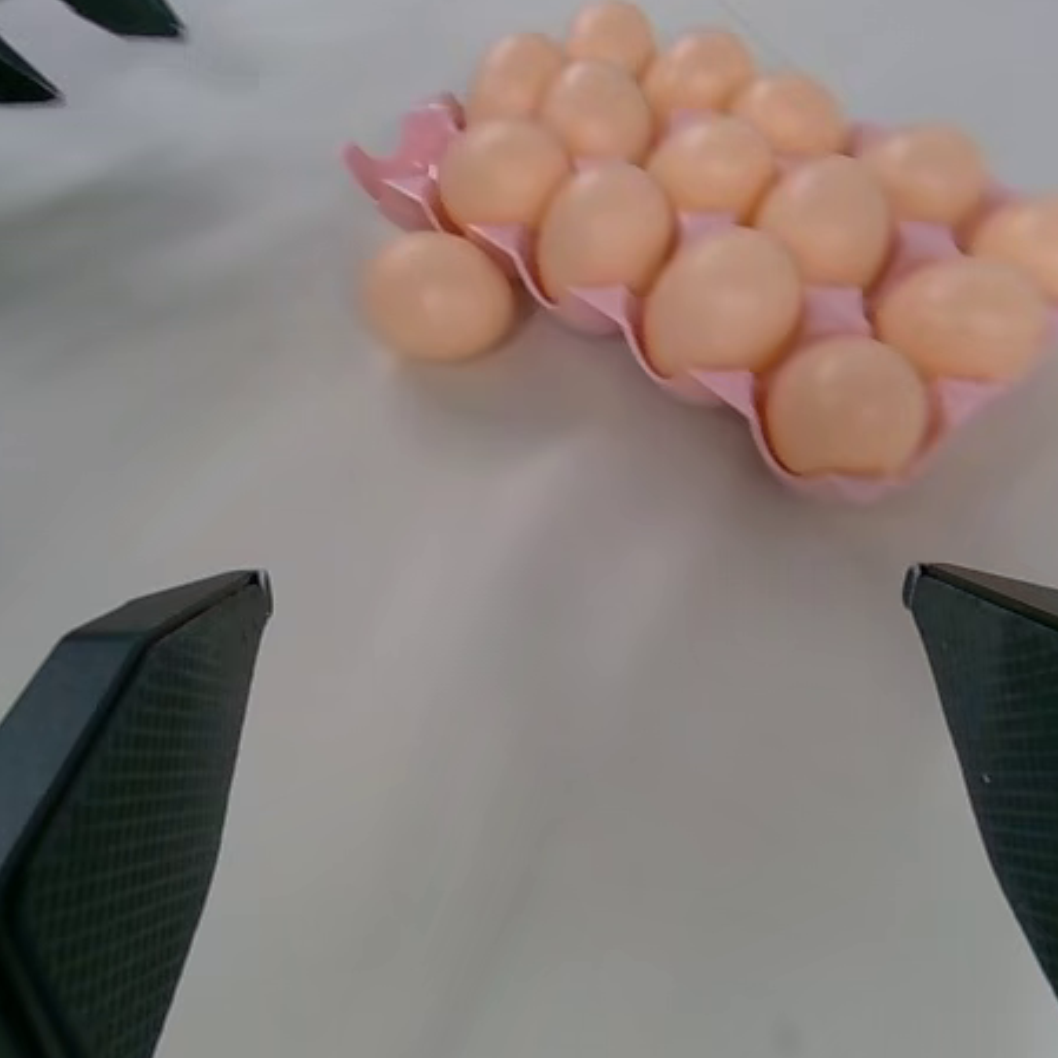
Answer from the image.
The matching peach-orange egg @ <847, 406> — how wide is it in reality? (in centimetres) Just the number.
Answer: 4.0
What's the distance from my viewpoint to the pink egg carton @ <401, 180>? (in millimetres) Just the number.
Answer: 283
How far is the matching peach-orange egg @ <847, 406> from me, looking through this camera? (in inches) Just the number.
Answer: 8.6
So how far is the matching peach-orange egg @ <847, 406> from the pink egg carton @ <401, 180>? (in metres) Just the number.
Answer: 0.153
